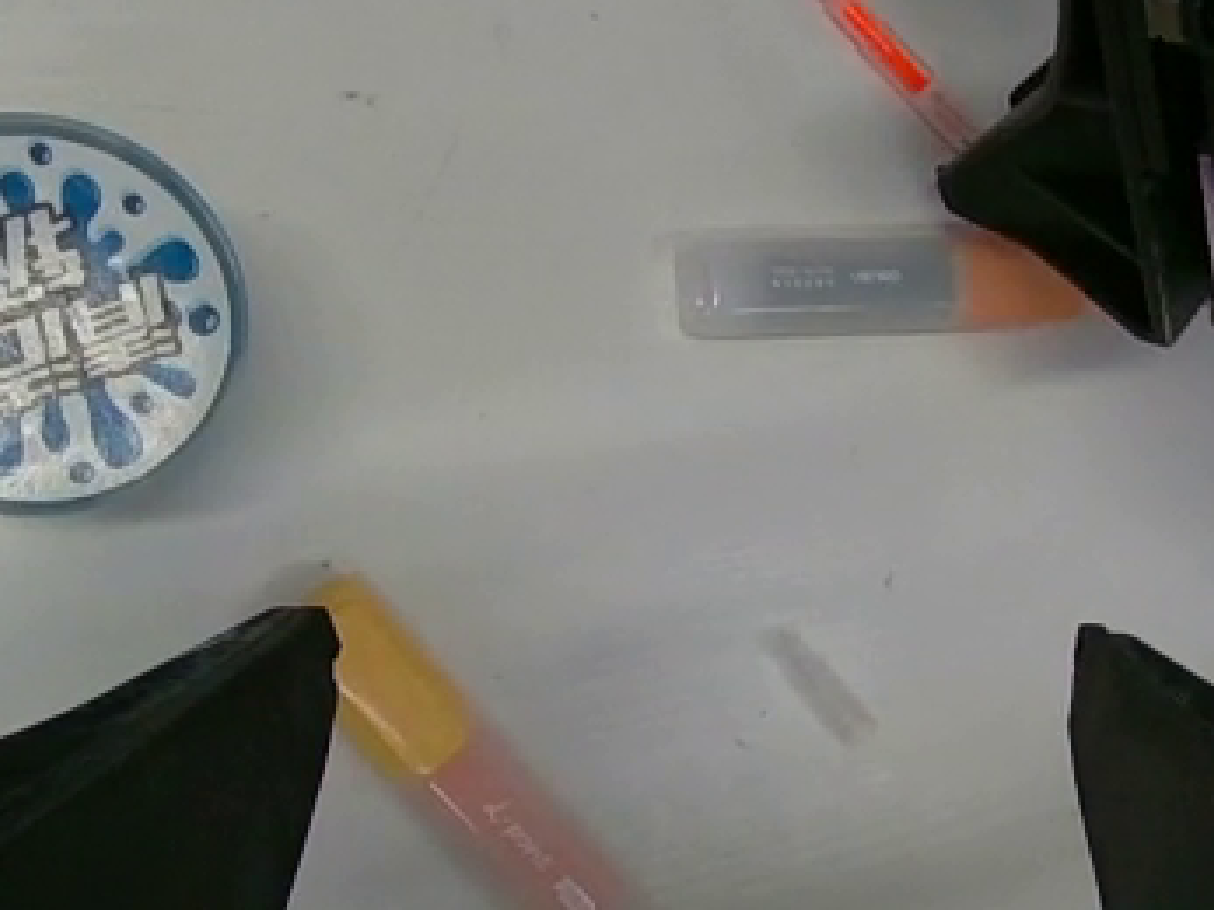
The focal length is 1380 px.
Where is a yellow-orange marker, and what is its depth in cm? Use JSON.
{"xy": [470, 782], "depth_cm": 30.4}
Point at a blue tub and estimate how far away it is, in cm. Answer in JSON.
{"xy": [26, 309], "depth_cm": 21.5}
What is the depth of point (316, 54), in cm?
30.1
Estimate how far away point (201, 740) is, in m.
0.115
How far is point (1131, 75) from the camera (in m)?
0.252
